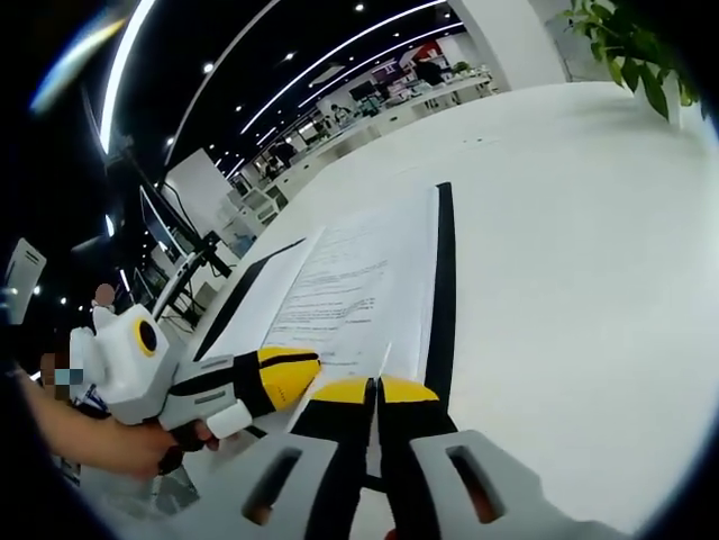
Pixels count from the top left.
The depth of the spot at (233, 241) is 364.9cm.
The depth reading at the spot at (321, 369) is 16.8cm.
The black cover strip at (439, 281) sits 17.7cm from the camera.
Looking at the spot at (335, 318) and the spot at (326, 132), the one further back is the spot at (326, 132).
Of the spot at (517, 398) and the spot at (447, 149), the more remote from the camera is the spot at (447, 149).
